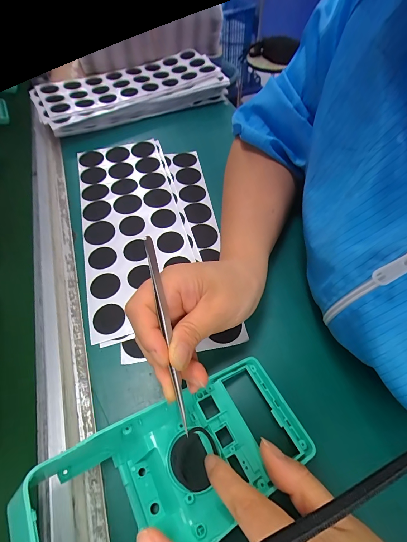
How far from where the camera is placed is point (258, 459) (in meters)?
0.187

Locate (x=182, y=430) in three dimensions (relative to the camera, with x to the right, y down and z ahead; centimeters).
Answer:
(-1.5, 11.3, 19.5)

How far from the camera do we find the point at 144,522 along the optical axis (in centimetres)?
18.0

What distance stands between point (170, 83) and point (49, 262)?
0.373 m

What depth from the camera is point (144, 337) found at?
171mm

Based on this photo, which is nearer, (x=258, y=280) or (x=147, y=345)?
(x=147, y=345)

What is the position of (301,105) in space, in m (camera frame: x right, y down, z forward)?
(0.091, -0.154, 0.258)

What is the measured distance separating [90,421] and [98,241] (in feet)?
0.602

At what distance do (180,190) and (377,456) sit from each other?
1.082 ft

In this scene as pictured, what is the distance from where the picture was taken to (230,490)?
0.160 meters

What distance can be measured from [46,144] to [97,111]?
0.098 m

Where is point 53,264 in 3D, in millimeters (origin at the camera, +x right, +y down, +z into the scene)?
(-166, -8, 308)

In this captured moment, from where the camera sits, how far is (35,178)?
413 millimetres

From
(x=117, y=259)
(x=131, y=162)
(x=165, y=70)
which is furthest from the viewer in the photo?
(x=165, y=70)

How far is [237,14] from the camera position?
1291 millimetres

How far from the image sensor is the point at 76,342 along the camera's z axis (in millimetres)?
257

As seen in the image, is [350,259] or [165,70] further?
[165,70]

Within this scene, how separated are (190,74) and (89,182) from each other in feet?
0.908

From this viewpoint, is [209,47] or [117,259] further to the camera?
[209,47]

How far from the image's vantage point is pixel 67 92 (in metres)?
0.457

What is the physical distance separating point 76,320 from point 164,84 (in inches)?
16.69

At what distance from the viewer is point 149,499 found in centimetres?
18.4

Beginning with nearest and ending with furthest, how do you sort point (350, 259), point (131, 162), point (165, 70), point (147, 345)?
point (147, 345), point (350, 259), point (131, 162), point (165, 70)
